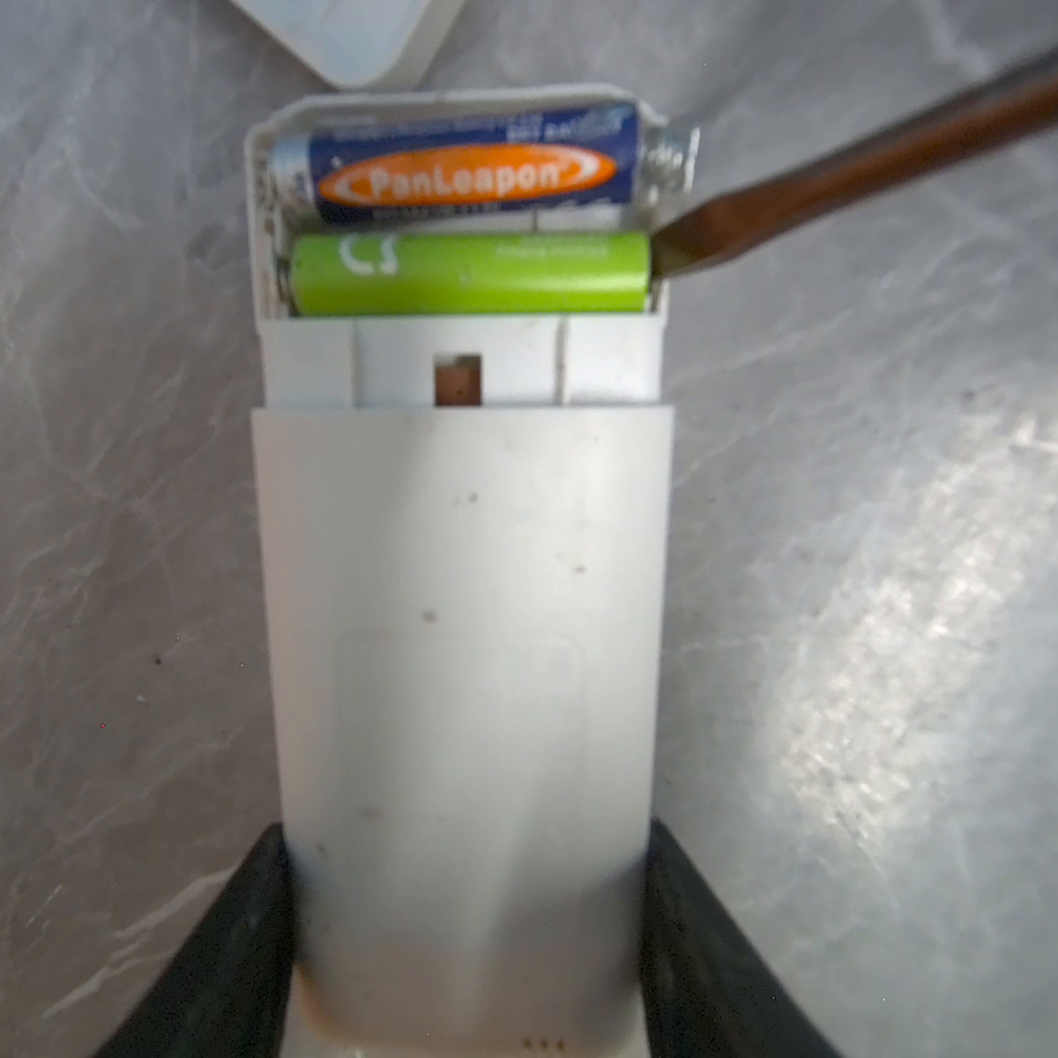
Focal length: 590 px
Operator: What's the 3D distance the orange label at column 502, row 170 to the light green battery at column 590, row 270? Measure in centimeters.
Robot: 1.5 cm.
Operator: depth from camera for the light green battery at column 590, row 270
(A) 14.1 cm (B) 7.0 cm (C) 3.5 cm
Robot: B
